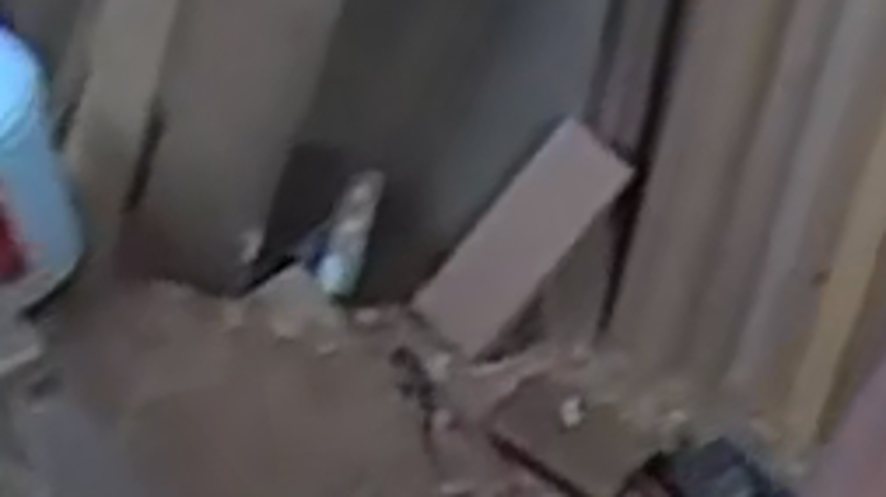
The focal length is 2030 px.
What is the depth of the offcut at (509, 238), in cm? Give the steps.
Edge pixels: (604, 140), (439, 340)
True size ≈ 23.2 cm
Size in pixels = sqrt((604 - 439)^2 + (340 - 140)^2) = 259 px
Depth = focal length * true size / size in pixels = 2030 * 23.2 / 259 = 181.8 cm
